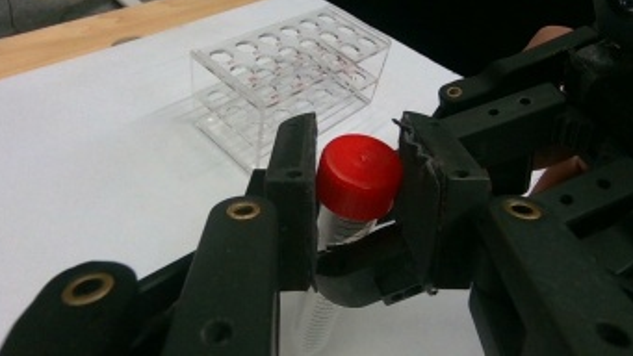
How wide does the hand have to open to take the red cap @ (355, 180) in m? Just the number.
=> 0.021
